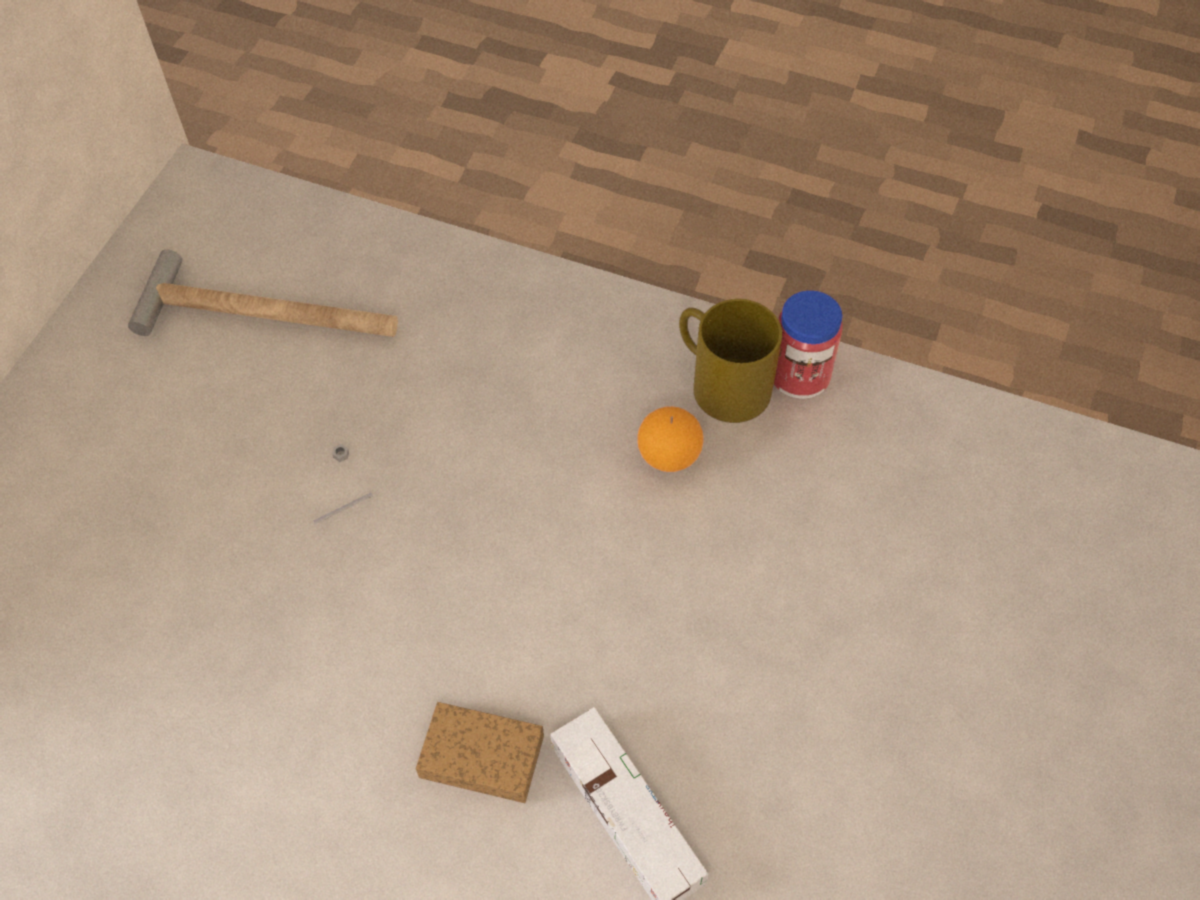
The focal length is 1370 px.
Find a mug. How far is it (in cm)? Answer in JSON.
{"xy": [735, 343], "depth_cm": 154.4}
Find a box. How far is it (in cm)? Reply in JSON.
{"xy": [480, 752], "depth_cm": 129.7}
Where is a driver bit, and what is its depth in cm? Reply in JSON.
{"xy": [343, 508], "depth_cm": 146.8}
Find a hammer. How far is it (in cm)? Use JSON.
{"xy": [244, 305], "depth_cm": 159.0}
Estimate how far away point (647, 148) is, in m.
2.99
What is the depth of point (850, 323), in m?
2.73
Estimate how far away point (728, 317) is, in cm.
150.2
